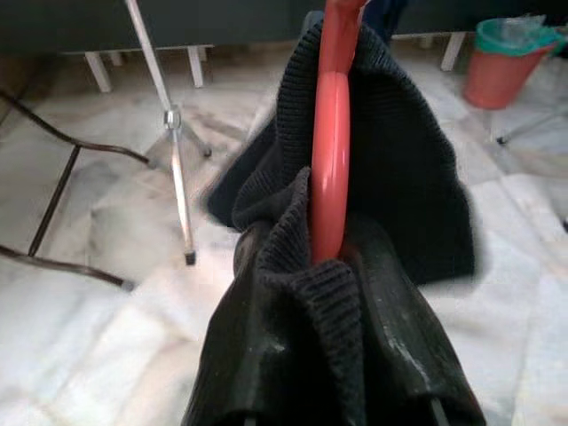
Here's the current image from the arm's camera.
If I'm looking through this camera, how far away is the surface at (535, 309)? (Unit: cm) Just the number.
85.8
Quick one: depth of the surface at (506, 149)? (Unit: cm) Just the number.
124.3
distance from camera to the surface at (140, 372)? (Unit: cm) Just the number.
76.8
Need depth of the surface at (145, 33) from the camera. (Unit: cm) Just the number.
69.6
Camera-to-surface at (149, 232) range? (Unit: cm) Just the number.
100.2
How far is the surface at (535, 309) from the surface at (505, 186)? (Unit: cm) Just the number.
41.9
